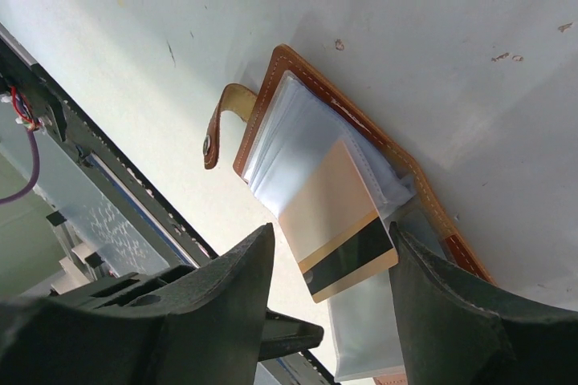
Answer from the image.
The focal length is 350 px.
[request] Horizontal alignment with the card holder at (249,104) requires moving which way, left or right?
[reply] left
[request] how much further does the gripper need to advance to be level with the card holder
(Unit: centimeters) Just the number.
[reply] 5.9
